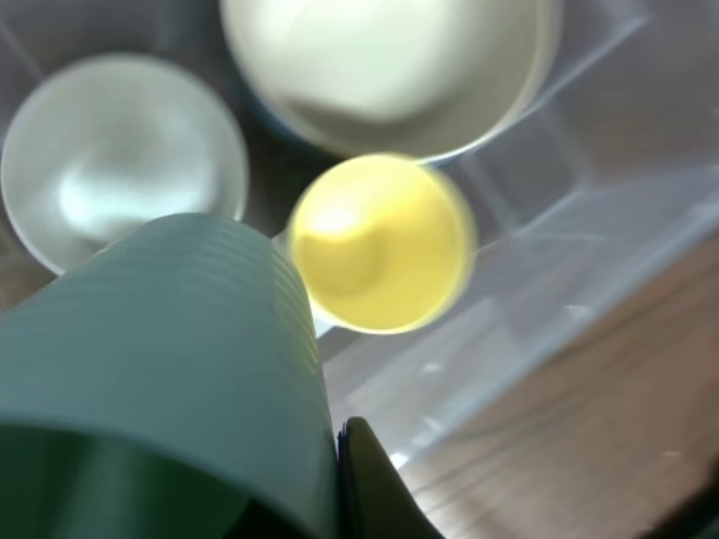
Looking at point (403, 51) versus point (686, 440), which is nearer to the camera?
point (403, 51)

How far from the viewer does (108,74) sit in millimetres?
234

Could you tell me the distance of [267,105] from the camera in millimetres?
226

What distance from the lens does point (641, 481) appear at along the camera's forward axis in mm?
373

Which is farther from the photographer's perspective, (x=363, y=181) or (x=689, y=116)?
(x=689, y=116)

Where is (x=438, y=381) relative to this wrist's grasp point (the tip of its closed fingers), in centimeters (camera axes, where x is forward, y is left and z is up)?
(24.8, -6.2, -4.3)

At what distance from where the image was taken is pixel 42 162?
239 millimetres

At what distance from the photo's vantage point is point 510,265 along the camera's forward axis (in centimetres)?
35.6

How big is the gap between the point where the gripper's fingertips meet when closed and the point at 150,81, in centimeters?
22.0

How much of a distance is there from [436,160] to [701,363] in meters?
0.288

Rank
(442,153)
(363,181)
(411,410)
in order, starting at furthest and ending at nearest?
1. (411,410)
2. (442,153)
3. (363,181)

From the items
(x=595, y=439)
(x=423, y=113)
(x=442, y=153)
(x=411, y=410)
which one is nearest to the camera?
(x=442, y=153)

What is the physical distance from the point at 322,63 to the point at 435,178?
129mm

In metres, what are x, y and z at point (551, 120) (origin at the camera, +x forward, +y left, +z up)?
(0.365, -0.139, 0.109)

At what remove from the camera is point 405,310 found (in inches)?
8.71

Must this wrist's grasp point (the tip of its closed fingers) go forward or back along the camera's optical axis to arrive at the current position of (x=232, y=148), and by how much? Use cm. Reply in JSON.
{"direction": "forward", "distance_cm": 15.4}

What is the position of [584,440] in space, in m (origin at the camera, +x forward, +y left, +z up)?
(0.364, -0.162, -0.124)

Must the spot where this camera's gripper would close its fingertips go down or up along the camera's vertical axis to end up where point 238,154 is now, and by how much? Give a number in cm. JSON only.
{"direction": "up", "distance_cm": 9.3}

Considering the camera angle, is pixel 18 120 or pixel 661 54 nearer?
pixel 18 120

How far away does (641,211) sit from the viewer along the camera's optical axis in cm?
37.9

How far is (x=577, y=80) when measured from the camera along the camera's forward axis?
370 millimetres

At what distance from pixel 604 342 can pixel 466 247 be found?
0.711 ft

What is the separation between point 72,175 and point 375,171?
0.174 m

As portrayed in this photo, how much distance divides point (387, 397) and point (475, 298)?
9.3 centimetres

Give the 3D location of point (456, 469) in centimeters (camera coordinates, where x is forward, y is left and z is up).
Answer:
(34.3, -6.6, -13.9)

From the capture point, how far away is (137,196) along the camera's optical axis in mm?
280

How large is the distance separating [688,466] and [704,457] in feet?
0.050
